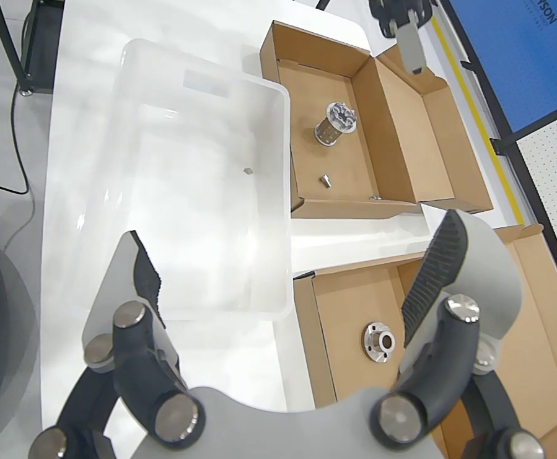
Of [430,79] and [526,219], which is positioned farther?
[526,219]

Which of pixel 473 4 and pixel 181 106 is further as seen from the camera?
pixel 473 4

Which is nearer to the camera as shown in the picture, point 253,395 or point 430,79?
point 253,395

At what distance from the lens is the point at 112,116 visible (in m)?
0.350

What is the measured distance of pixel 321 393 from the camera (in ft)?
1.167

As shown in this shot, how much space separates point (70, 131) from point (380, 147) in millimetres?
463

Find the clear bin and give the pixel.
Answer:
[200, 195]

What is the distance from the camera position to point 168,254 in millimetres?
366

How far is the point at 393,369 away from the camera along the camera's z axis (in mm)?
436

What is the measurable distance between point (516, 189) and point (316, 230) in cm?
222.4

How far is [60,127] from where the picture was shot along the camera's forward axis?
34.9 cm

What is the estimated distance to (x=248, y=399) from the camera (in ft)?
1.175

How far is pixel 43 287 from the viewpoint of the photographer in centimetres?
31.0

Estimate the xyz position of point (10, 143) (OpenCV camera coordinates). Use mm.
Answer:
(-894, -281, 993)

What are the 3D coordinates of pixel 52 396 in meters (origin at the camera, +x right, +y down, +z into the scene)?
(-0.206, 0.153, 0.294)

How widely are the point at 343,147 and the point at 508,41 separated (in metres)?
2.372

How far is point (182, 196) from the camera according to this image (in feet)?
1.273

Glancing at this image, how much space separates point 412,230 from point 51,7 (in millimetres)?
1459
